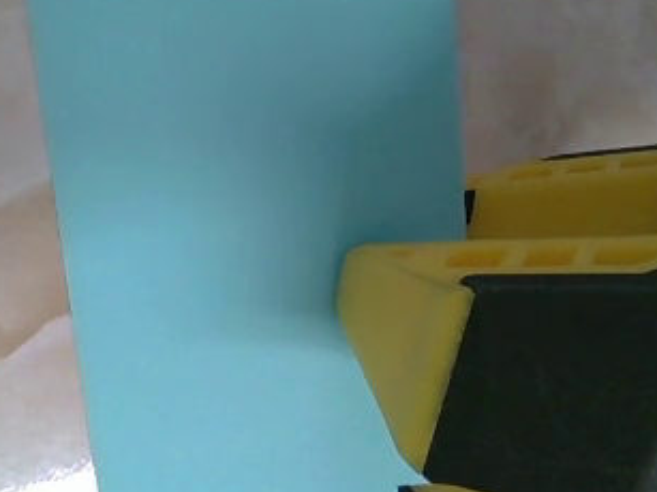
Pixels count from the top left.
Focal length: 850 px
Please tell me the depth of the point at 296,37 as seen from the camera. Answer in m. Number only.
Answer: 0.164
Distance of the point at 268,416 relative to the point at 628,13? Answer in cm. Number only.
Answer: 17.2
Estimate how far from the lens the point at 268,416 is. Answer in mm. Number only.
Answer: 175
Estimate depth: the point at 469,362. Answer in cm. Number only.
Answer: 14.0
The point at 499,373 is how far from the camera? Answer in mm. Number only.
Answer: 139
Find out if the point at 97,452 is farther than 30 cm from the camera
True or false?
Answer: false
